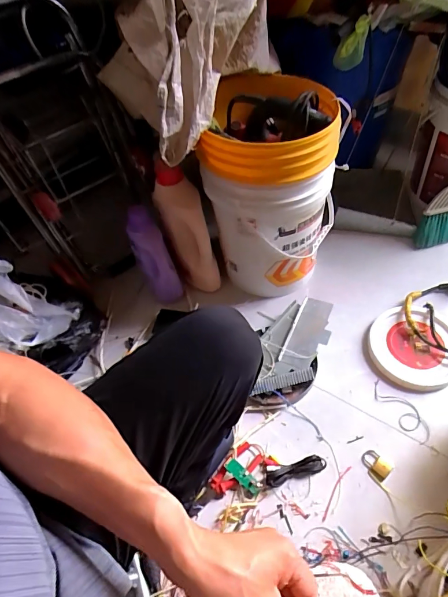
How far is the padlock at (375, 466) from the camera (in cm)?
78.6
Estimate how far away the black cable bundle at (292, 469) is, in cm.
77.1
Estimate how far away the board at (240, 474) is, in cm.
75.8
